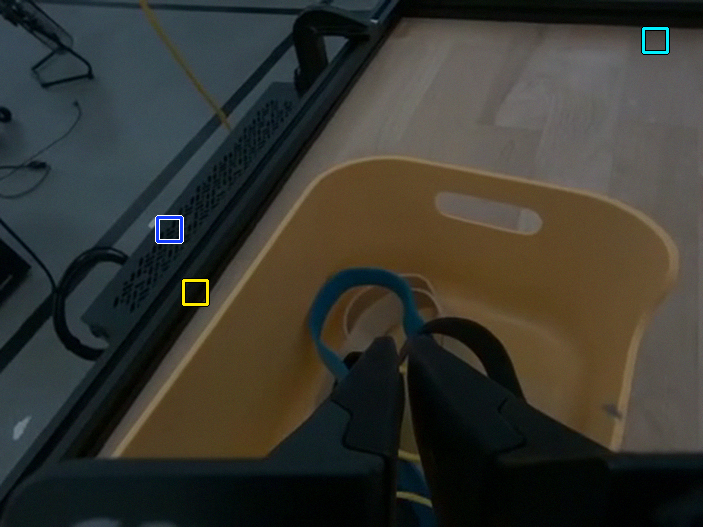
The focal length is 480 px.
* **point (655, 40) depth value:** 37.1 cm
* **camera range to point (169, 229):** 72.5 cm
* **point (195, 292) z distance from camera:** 27.1 cm
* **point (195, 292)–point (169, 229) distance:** 49.7 cm
